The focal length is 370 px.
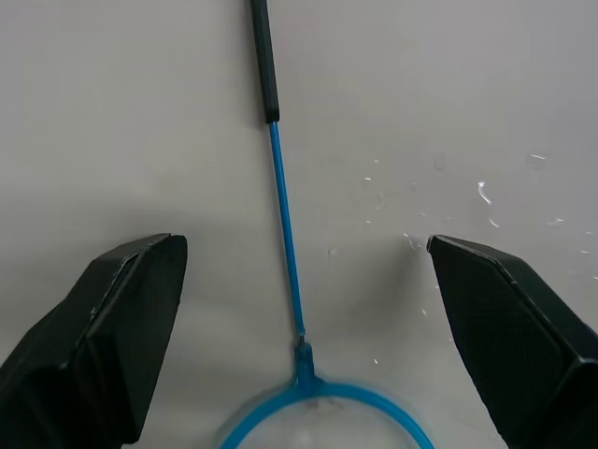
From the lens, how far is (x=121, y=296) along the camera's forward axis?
0.064 metres

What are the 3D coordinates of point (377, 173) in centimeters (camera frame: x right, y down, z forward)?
(2.3, -1.5, 10.6)

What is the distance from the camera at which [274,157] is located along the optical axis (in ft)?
0.328

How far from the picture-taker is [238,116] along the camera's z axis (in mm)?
99

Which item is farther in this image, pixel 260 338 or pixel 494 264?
pixel 260 338

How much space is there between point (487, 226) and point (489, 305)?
0.043m

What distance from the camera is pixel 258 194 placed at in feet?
0.334

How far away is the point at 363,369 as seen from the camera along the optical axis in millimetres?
108

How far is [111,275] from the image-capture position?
0.066 metres

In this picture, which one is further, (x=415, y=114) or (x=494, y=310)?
(x=415, y=114)

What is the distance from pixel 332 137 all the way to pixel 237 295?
0.169ft

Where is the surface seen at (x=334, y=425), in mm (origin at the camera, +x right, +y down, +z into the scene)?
(11, 61, 110)

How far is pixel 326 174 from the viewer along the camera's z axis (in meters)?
0.104

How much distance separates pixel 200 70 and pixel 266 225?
0.149 ft

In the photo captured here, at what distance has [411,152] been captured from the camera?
0.106 m

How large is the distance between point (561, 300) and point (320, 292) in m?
0.059

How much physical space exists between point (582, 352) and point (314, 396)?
0.239 ft

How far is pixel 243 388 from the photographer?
106 mm

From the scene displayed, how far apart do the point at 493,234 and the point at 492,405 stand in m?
0.054

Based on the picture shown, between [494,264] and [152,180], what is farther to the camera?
[152,180]

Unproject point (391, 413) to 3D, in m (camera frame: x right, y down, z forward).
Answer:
(0.028, 0.056, 0.108)
